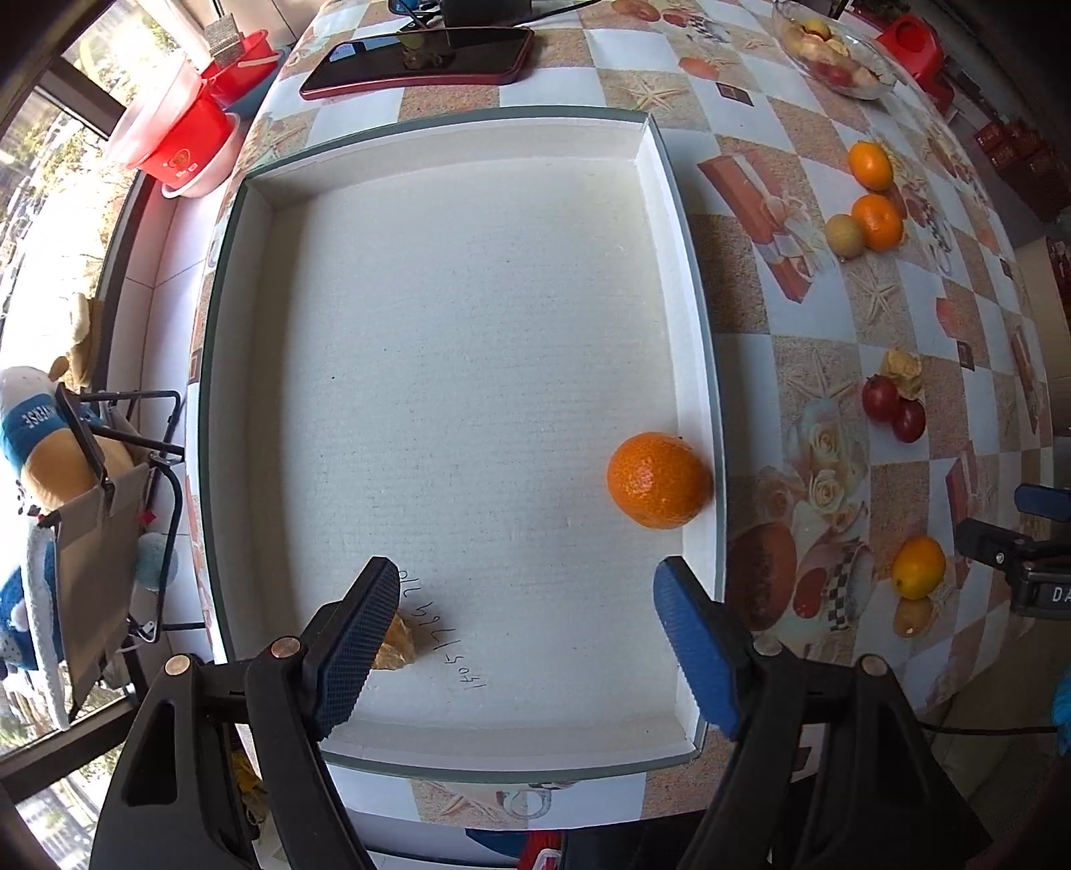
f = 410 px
Input: The orange at pixel (660, 479): how wide?
Output: 37 mm
Input: distance the shallow white tray at pixel (696, 374) and the papery husked fruit at pixel (401, 644)
Output: 156 mm
